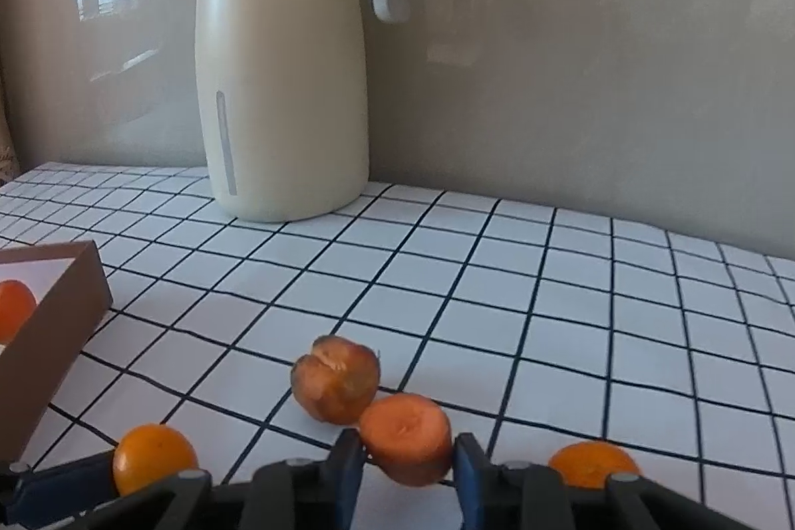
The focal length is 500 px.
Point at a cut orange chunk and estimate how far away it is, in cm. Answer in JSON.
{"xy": [406, 438], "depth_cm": 13.8}
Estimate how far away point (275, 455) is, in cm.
19.5
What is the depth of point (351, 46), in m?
0.313
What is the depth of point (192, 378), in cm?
23.1
